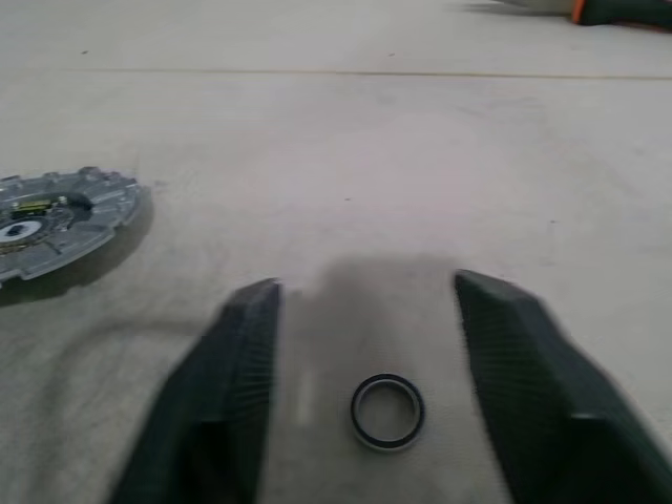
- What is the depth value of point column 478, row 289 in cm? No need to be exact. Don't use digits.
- Nine centimetres
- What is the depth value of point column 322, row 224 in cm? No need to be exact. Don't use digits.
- Fifteen centimetres
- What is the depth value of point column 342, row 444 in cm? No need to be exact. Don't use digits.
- Ten centimetres
